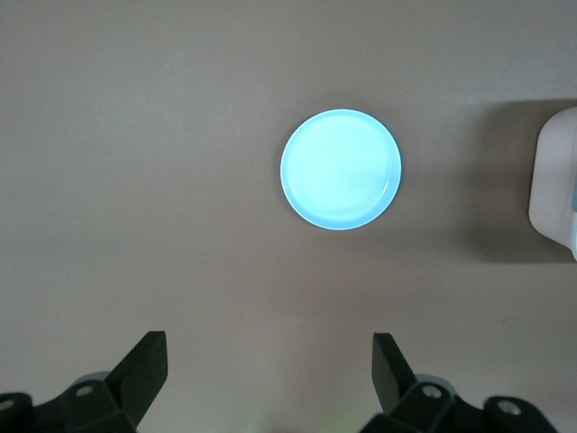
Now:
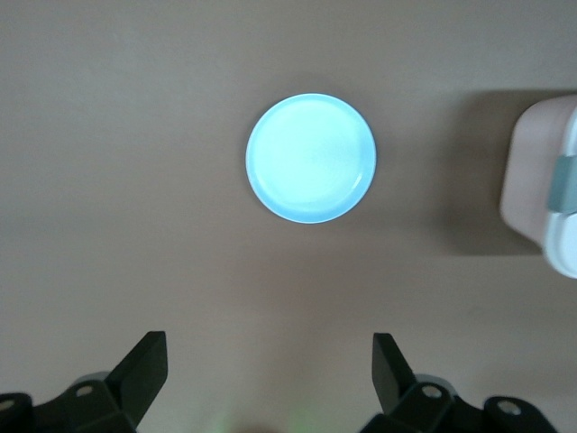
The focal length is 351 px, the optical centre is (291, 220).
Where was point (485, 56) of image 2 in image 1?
[506, 70]
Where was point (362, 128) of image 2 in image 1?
[388, 140]
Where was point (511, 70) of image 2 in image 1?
[533, 82]
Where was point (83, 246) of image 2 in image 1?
[133, 251]
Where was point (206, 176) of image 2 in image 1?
[244, 187]
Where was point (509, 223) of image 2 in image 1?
[539, 228]
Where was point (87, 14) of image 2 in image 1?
[145, 49]
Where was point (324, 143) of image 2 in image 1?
[352, 155]
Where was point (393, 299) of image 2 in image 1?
[422, 305]
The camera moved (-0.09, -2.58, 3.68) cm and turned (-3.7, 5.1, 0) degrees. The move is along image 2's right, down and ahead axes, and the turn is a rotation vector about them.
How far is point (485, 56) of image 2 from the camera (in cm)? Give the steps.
In image 1: (506, 70)
Lens distortion: small
With the camera's turn undone = (506, 70) rotated by (3.7, -5.1, 0) degrees = (471, 51)
Disparity in x = 471 - 485 = -14 px
Pixels from centre = 471 - 291 = 180 px
Depth = (focal length × move right - pixels from centre × move ahead) / disparity = (351 × (-0.09) - 180 × 3.68) / (-14) = (-31.59 - 662.4) / (-14) = -693.99 / (-14) = 49.6 cm
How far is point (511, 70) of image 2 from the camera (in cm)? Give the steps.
In image 1: (533, 82)
Lens distortion: small
With the camera's turn undone = (533, 82) rotated by (3.7, -5.1, 0) degrees = (495, 64)
Disparity in x = 495 - 511 = -16 px
Pixels from centre = 495 - 291 = 204 px
Depth = (focal length × move right - pixels from centre × move ahead) / disparity = (351 × (-0.09) - 204 × 3.68) / (-16) = (-31.59 - 750.72) / (-16) = -782.31 / (-16) = 48.9 cm
